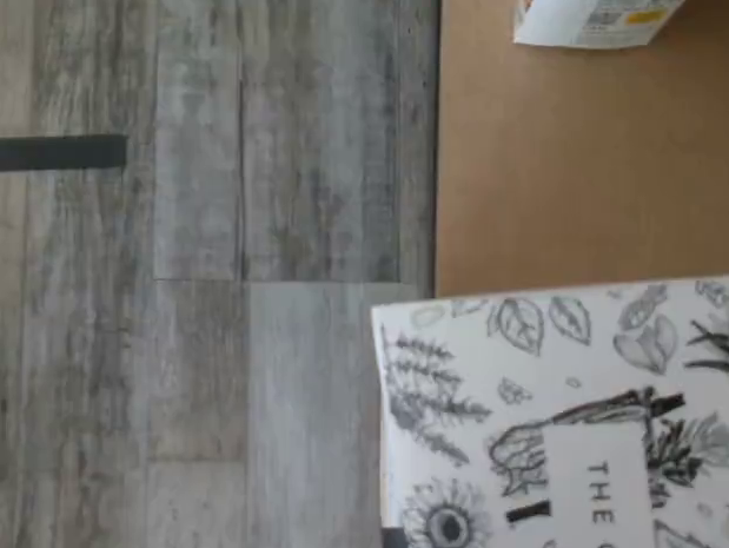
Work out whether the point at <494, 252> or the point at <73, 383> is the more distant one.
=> The point at <73, 383>
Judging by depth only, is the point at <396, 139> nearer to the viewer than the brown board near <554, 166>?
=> No
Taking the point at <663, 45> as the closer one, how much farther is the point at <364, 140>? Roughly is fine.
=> 81 millimetres
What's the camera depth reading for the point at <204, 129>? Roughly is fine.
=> 395 millimetres
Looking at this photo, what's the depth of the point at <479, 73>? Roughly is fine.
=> 315 millimetres
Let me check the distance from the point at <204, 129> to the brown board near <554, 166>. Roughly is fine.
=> 194 millimetres
